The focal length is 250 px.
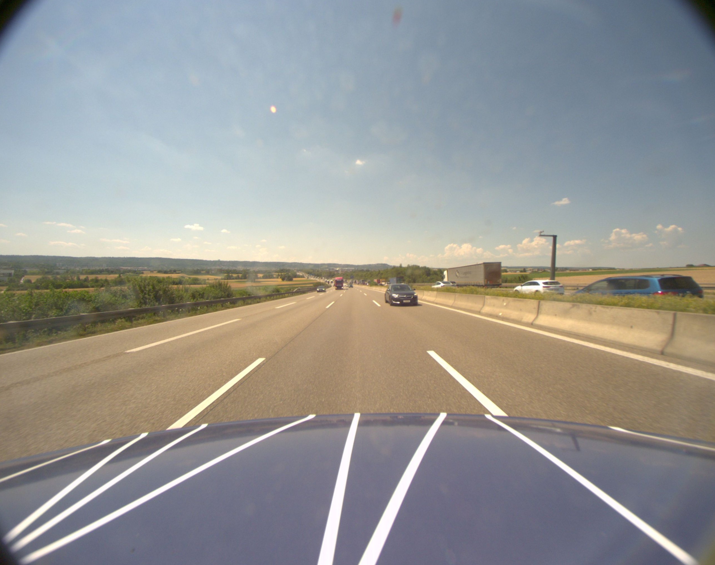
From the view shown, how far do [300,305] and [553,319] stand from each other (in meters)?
17.0

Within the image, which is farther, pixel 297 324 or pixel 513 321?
pixel 297 324

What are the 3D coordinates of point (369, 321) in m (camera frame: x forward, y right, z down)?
(11.09, 0.53, 1.69)

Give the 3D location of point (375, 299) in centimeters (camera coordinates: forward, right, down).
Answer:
(2437, 176, 169)

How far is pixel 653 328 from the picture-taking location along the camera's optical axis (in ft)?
16.3

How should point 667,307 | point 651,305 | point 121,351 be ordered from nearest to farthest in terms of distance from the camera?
point 667,307 < point 651,305 < point 121,351

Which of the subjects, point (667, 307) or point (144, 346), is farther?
point (144, 346)

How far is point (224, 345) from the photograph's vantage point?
7.40m

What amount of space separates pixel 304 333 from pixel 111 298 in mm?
13489

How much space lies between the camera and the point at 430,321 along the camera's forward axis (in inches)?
414

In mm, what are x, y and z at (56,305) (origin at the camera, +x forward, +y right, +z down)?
(11513, -13661, 1055)

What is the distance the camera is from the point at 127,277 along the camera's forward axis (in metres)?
17.6

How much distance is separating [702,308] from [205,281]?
3307 cm

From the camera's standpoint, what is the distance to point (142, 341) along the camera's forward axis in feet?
27.8

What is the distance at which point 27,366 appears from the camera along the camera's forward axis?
6.00 meters

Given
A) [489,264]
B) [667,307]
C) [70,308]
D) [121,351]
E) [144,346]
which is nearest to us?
[667,307]

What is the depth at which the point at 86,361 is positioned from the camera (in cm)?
631

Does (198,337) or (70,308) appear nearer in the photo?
(198,337)

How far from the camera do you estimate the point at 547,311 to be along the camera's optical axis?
308 inches

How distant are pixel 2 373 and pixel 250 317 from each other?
8779mm

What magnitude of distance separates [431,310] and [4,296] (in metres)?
20.0

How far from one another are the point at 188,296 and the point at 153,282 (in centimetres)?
315

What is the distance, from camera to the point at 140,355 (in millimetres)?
6610
